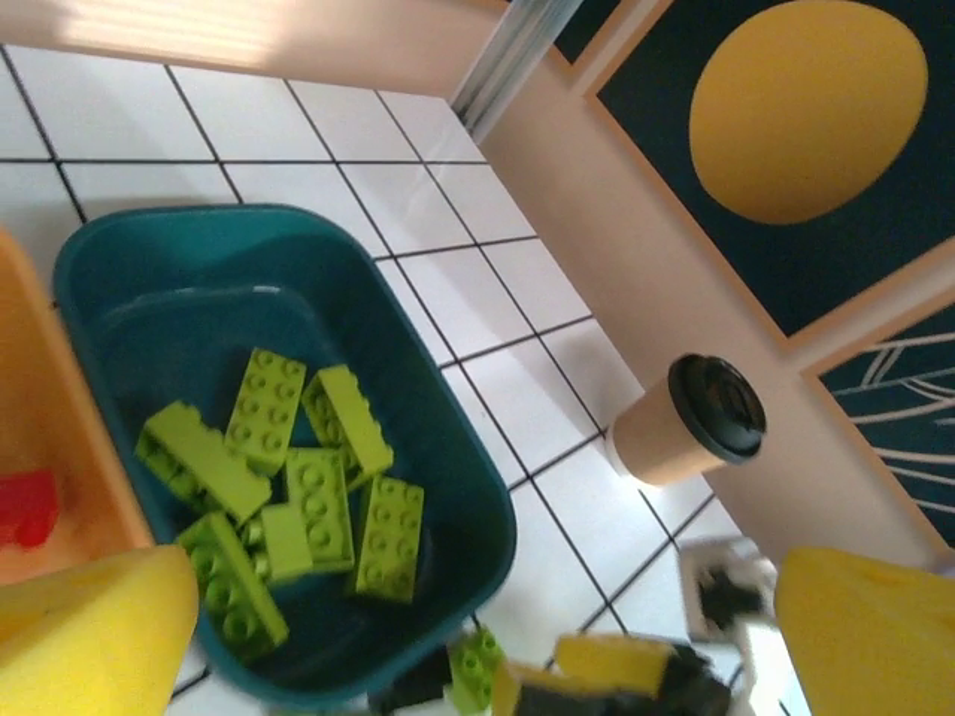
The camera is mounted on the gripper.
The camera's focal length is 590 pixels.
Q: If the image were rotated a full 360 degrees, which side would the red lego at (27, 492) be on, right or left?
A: left
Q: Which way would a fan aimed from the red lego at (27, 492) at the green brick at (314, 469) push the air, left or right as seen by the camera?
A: right
